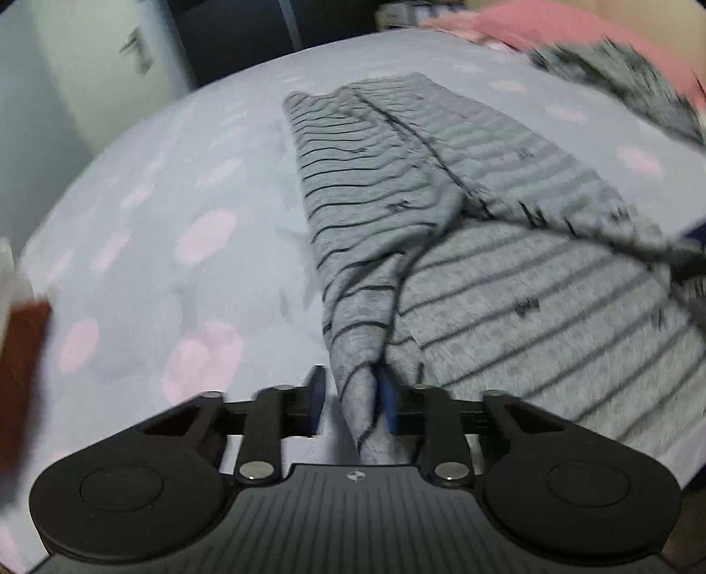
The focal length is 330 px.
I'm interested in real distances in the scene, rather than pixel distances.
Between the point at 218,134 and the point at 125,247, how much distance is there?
0.309 meters

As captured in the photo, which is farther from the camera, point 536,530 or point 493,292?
point 493,292

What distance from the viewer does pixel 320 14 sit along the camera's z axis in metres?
1.723

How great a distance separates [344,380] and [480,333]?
0.283ft

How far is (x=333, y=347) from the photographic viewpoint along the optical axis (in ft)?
0.553

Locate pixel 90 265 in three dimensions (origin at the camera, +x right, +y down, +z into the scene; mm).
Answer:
(-367, -33, 357)

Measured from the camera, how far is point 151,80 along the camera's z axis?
1686 mm

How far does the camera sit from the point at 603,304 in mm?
172

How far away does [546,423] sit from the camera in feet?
0.236

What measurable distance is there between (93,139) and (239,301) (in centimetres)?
271.7

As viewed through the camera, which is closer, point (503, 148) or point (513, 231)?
point (513, 231)

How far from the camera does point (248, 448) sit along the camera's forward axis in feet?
0.219

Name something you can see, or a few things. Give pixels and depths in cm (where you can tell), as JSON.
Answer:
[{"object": "crumpled grey garment", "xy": [621, 76]}, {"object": "pink pillow", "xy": [553, 28]}, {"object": "bed sheet", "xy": [175, 219], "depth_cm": 35.9}]

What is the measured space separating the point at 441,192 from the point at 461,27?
1128 mm

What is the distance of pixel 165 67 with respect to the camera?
5.448 feet

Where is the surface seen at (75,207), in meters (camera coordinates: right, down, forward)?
(-0.701, -0.206, 0.602)

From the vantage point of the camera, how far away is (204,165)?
0.449 meters

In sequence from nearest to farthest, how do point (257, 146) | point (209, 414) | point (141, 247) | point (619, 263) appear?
point (209, 414) → point (619, 263) → point (141, 247) → point (257, 146)
